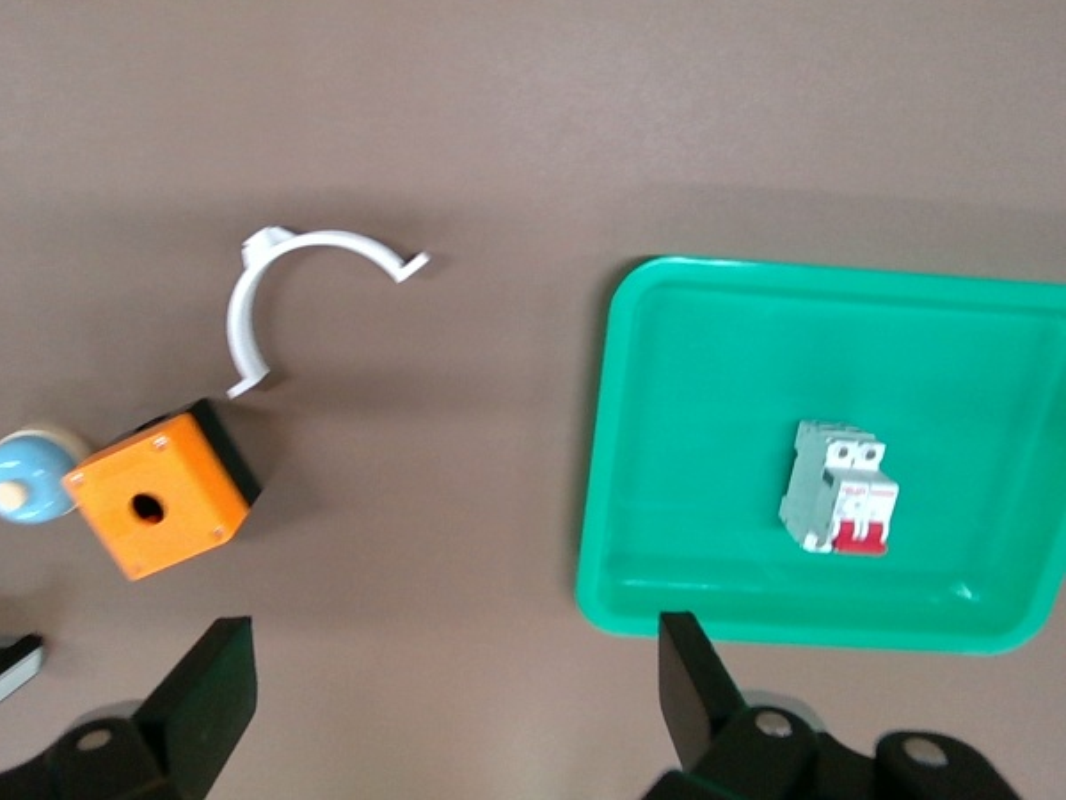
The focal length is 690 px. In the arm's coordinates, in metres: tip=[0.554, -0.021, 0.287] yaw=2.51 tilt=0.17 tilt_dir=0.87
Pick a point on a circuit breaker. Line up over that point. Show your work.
Circuit breaker: at (844, 489)
Where the gripper would land: (485, 340)
Error right in the picture ≈ 0.214 m
Error up in the picture ≈ -0.078 m
Picture right, in the arm's axes = (cos(yaw), sin(yaw)) = (cos(2.51), sin(2.51)) = (-0.807, 0.590)
Picture up, in the arm's axes = (-sin(yaw), cos(yaw)) = (-0.590, -0.807)
Move = error right × picture right + error up × picture up = 0.214 × (-0.807, 0.590) + (-0.078) × (-0.590, -0.807) = (-0.127, 0.189) m
Goal = tip + move = (0.554, -0.021) + (-0.127, 0.189) = (0.427, 0.168) m
Length of the move = √((-0.127)² + 0.189²) = 0.228 m
Lined up already (within 0.02 m)? 0.228 ≥ 0.02, so no
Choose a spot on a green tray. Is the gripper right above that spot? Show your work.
Green tray: at (676, 393)
Where the gripper would land: (485, 340)
Error right in the picture ≈ 0.125 m
Error up in the picture ≈ -0.037 m
Picture right, in the arm's axes = (cos(yaw), sin(yaw)) = (cos(2.51), sin(2.51)) = (-0.807, 0.590)
Picture up, in the arm's axes = (-sin(yaw), cos(yaw)) = (-0.590, -0.807)
Move = error right × picture right + error up × picture up = 0.125 × (-0.807, 0.590) + (-0.037) × (-0.590, -0.807) = (-0.079, 0.104) m
Goal = tip + move = (0.554, -0.021) + (-0.079, 0.104) = (0.475, 0.083) m
Length of the move = √((-0.079)² + 0.104²) = 0.131 m
Lined up (within 0.02 m)? 0.131 ≥ 0.02, so no
